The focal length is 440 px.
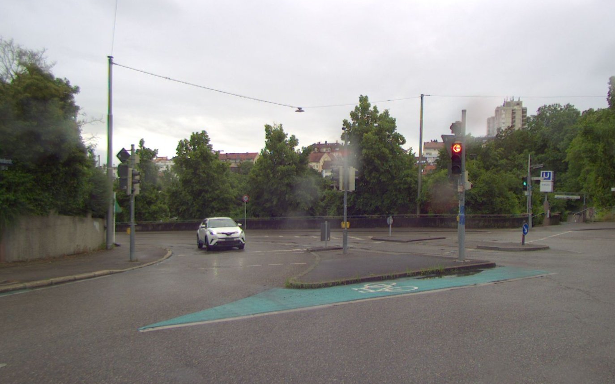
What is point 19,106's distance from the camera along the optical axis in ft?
44.7

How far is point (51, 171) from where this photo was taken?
15044mm

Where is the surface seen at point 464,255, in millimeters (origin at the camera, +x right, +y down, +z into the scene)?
(4487, 1747, 12514)

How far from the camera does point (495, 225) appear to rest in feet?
88.8

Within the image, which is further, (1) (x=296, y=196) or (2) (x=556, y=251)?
(1) (x=296, y=196)

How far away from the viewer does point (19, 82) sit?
42.2 ft

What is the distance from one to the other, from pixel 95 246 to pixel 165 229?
74.5 feet

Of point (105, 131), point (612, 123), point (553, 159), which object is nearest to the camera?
point (105, 131)

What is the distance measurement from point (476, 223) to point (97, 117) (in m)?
23.5

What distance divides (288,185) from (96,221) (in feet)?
67.8

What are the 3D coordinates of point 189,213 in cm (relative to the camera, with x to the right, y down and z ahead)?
(-1215, 218, 4525)

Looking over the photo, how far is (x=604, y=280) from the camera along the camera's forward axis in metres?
8.85

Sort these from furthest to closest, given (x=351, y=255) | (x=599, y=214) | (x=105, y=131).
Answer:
(x=599, y=214) → (x=105, y=131) → (x=351, y=255)

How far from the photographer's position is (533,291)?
25.4ft

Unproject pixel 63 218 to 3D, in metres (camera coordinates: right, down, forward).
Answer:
(-9.11, 0.95, 16.53)

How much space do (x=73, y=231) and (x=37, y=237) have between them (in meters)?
2.16

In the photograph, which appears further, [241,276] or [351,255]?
[351,255]

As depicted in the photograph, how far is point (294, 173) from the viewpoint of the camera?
39614 mm

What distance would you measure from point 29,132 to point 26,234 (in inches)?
131

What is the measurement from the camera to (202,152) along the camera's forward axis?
45128mm

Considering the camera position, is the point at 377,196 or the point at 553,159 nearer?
the point at 377,196

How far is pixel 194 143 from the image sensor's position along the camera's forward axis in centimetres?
4627

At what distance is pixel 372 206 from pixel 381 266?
25.6 metres
